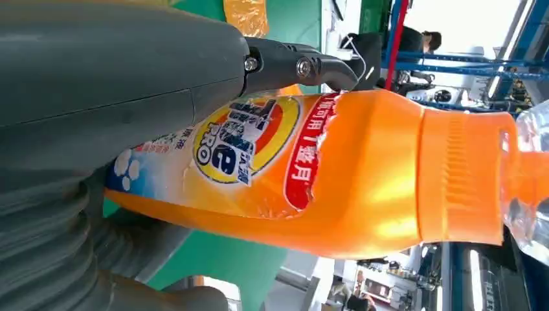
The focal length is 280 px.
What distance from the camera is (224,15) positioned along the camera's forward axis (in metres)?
0.431

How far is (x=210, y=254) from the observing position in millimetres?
505

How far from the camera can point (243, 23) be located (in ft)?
1.547
